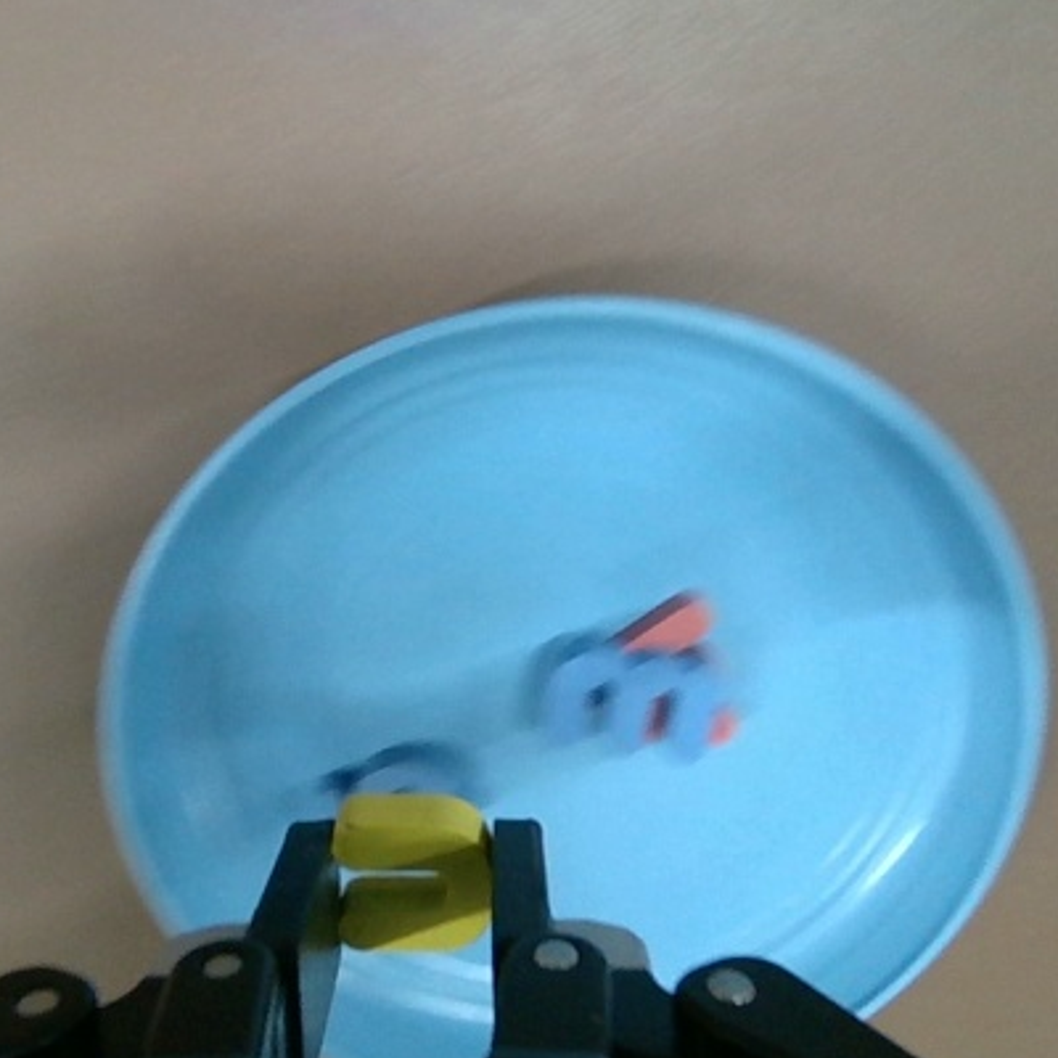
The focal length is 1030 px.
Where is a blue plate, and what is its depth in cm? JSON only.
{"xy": [495, 482], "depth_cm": 21.9}
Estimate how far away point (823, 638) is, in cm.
23.0
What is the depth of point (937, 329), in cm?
21.3
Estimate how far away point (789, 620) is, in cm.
22.9
